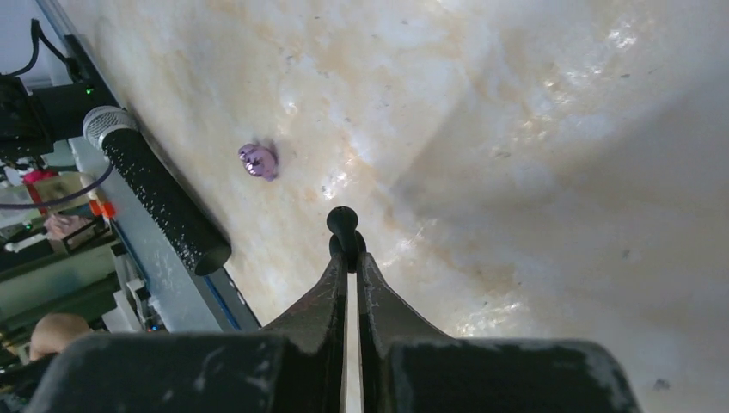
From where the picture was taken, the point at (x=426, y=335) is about 0.075m away.
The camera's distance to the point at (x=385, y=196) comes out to 0.169m.
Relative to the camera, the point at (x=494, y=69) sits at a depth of 0.113m.
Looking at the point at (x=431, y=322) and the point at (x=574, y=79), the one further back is the point at (x=431, y=322).
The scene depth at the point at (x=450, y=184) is 0.141m.
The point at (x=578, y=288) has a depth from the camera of 0.119m.
